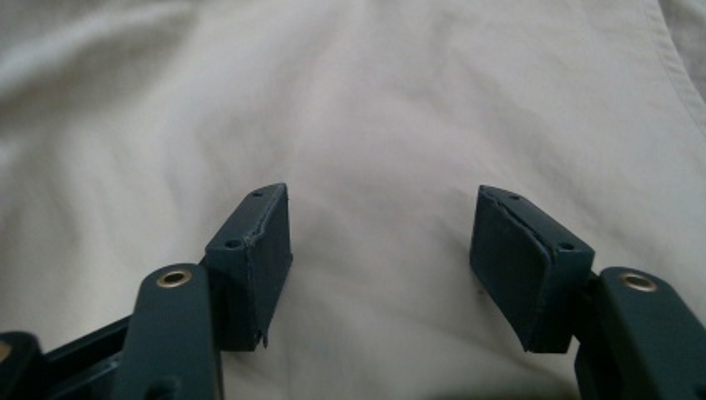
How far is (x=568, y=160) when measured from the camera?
0.154 metres

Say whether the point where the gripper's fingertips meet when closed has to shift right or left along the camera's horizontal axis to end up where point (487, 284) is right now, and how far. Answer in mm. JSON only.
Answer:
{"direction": "right", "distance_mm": 28}

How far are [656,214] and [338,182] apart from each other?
0.418ft

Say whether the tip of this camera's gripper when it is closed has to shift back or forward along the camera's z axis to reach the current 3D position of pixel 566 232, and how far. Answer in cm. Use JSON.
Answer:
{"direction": "back", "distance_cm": 3.5}

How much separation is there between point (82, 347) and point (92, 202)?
10.7 cm

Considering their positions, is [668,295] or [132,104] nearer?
[668,295]

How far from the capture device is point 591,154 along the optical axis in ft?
0.510

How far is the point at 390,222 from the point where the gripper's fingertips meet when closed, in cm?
2.8

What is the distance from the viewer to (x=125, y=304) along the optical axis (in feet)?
0.392

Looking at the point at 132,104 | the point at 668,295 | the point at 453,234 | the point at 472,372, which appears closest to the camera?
the point at 668,295

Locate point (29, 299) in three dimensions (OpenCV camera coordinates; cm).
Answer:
(-10.3, 3.2, 11.5)

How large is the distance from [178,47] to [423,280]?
162 mm

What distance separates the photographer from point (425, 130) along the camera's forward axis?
163 millimetres

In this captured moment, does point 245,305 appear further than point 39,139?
No

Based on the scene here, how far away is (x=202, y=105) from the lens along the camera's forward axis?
0.542 ft

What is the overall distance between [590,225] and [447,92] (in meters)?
0.084

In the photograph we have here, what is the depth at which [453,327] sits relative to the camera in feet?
0.364

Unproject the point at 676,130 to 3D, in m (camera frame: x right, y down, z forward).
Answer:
(0.144, -0.030, 0.159)

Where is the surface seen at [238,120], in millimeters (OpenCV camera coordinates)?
(-51, -36, 163)

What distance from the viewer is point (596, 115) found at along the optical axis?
0.544ft

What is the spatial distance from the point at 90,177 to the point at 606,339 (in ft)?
0.609

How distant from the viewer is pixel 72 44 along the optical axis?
0.170 meters

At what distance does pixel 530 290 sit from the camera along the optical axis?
3.08 inches

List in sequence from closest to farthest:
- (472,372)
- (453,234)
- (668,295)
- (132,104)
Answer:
(668,295)
(472,372)
(453,234)
(132,104)

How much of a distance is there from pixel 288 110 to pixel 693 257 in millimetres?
172

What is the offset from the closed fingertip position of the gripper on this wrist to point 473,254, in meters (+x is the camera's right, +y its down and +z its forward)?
(0.030, 0.011, 0.003)

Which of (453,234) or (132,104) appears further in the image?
(132,104)
